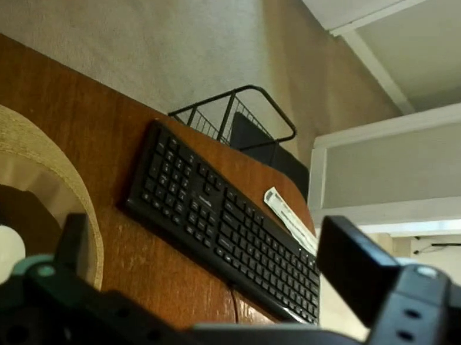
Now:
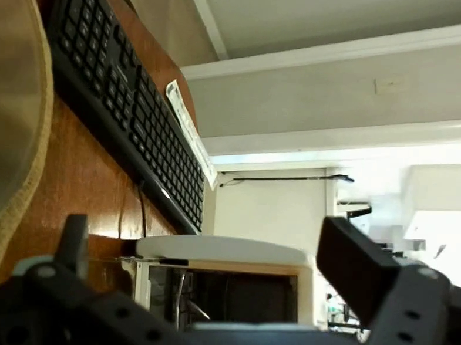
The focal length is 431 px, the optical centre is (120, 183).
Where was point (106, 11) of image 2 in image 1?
[186, 157]
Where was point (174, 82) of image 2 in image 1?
[272, 189]
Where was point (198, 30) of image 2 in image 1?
[368, 84]
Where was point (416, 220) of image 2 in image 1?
out of view
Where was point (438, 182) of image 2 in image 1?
out of view
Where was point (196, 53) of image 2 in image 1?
[366, 108]
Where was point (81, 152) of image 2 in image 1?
[170, 268]
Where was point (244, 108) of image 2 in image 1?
[425, 169]
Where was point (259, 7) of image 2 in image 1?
[442, 50]
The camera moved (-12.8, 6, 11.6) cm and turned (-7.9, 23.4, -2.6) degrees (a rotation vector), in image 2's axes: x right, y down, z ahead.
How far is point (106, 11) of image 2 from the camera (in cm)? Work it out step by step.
Match in image 1: (186, 157)
Lens distortion: small
Without the rotation = (186, 157) rotated by (7.9, -23.4, 2.6) degrees = (9, 93)
Disparity in x = 9 - 106 = -97 px
Pixels from centre = 9 - 120 = -111 px
Depth = (focal length * move right - pixels from centre * move ahead) / disparity = (431 * (-12.8) - (-111) * 11.6) / (-97) = (-5516.8 - (-1287.6)) / (-97) = -4229.2 / (-97) = 43.6 cm
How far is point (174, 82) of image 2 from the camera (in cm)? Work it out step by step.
Match in image 1: (272, 189)
Lens distortion: small
Without the rotation = (272, 189) rotated by (7.9, -23.4, 2.6) degrees = (91, 132)
Disparity in x = 91 - 174 = -83 px
Pixels from centre = 91 - 120 = -29 px
Depth = (focal length * move right - pixels from centre * move ahead) / disparity = (431 * (-12.8) - (-29) * 11.6) / (-83) = (-5516.8 - (-336.4)) / (-83) = -5180.4 / (-83) = 62.4 cm
